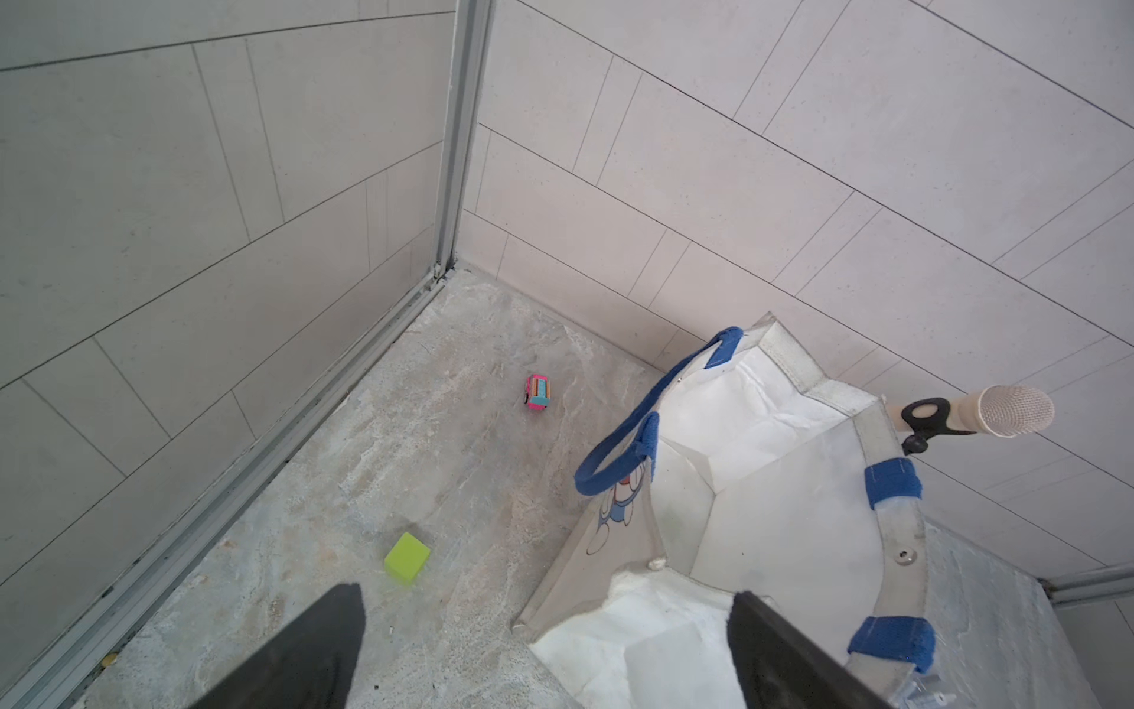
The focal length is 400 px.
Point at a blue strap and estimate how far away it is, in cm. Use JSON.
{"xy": [892, 636], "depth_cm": 25.7}
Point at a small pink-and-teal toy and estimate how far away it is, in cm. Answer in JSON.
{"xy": [537, 390], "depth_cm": 51.0}
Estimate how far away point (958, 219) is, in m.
0.434
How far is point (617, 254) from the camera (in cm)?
59.2
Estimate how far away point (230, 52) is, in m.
0.237
